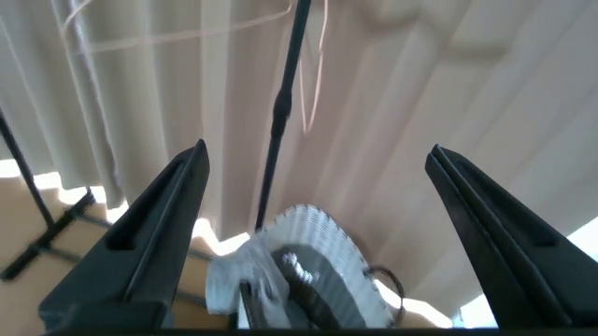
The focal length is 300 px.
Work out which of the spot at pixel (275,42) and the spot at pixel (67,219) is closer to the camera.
The spot at pixel (275,42)
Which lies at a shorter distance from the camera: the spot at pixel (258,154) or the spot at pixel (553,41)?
The spot at pixel (553,41)
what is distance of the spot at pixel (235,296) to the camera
Roughly 24.9 in
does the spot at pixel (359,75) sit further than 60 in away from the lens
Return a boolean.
False
